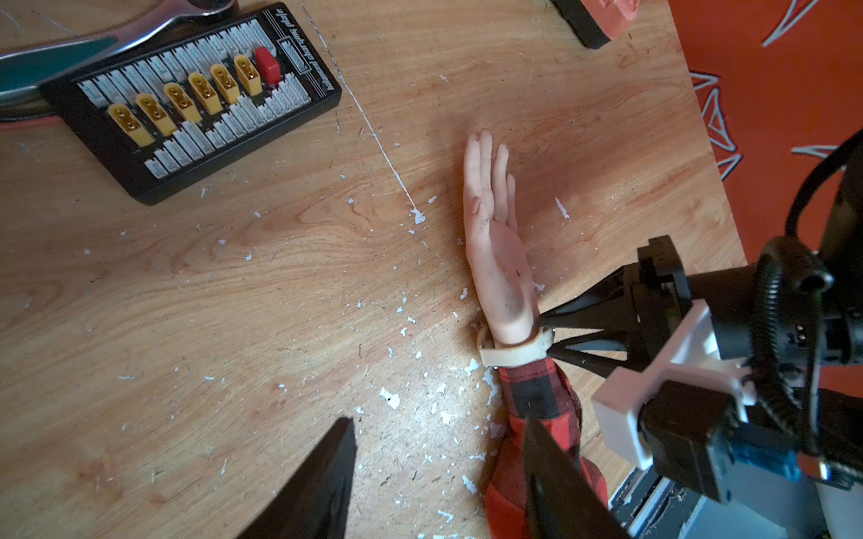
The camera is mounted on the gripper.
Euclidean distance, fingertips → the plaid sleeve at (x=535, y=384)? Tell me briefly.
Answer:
18.4 centimetres from the fingertips.
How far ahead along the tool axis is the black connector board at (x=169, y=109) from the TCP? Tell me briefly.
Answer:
Roughly 13.8 centimetres.
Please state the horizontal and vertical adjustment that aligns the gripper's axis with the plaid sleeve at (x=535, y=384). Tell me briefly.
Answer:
Shift 8.2 centimetres to the right and 11.3 centimetres down.
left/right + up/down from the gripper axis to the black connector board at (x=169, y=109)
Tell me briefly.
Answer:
Move 16.1 centimetres to the left and 8.2 centimetres up.
